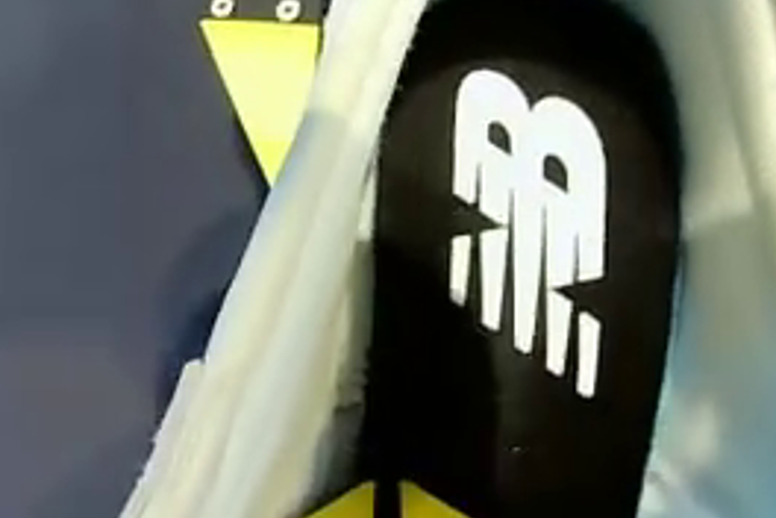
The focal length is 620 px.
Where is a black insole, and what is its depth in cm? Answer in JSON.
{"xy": [530, 169], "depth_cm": 11.3}
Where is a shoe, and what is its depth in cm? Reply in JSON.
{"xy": [477, 210], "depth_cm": 11.4}
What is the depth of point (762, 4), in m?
0.071
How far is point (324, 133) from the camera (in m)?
0.078
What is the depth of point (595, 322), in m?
0.111
